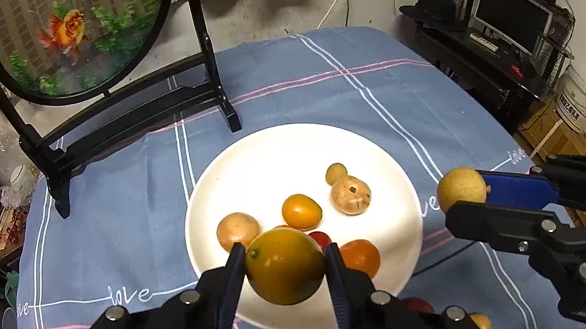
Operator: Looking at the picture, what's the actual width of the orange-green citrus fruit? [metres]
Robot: 0.036 m
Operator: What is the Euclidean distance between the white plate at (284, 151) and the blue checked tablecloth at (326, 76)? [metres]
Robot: 0.192 m
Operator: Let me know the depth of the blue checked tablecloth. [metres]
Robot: 0.428 m
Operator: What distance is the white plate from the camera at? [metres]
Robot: 0.332 m
